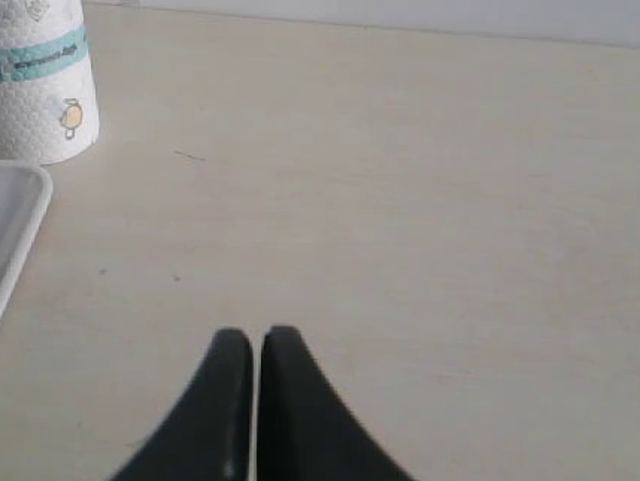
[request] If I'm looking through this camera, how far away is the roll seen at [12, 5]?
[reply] 0.387 m
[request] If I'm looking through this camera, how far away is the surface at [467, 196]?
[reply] 0.458 m
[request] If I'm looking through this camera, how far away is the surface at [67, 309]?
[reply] 0.361 m
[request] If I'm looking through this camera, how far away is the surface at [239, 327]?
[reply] 0.361 m
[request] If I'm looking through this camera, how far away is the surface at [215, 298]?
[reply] 0.375 m
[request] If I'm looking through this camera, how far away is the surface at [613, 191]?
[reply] 0.472 m
